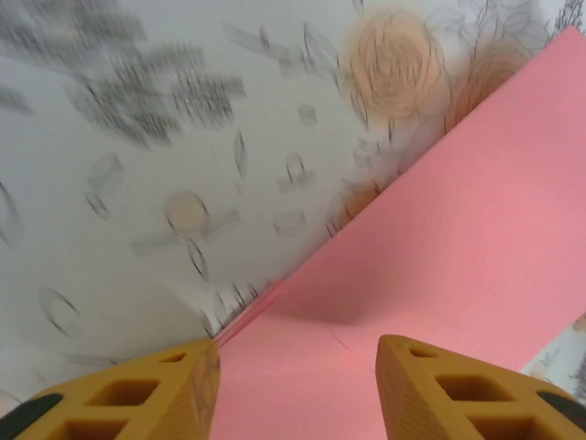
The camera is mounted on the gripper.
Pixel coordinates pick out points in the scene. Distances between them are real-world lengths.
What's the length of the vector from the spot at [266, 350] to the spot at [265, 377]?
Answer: 0.8cm
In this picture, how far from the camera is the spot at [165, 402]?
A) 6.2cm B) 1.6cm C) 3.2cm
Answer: A
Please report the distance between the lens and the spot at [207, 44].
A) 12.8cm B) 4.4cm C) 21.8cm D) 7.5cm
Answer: D
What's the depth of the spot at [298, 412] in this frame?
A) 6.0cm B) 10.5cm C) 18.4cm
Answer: B
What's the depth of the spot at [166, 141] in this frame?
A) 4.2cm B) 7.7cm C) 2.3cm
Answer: B
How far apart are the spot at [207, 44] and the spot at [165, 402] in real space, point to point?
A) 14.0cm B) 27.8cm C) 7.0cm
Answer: C
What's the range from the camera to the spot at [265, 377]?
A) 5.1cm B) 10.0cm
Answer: B
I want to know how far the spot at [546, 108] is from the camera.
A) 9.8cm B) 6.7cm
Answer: A
